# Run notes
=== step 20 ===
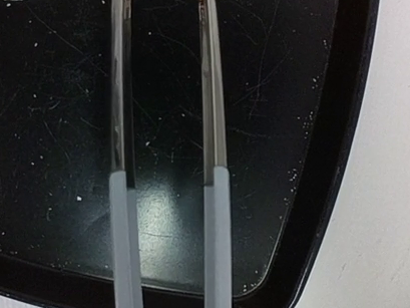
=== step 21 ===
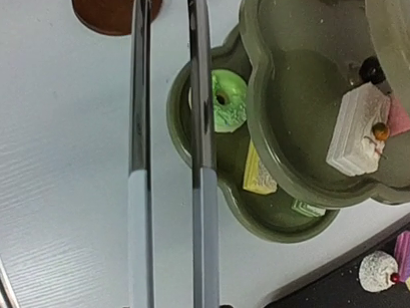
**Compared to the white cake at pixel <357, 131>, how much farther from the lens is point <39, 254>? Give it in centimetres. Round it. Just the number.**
8

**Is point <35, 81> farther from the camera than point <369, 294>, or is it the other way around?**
point <369, 294>

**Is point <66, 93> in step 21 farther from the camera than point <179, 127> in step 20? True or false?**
true

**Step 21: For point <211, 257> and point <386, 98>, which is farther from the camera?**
point <386, 98>

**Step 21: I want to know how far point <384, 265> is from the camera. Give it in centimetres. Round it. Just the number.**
39

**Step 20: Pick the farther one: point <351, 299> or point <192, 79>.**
point <351, 299>

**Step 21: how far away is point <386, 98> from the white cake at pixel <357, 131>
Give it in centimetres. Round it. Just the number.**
5

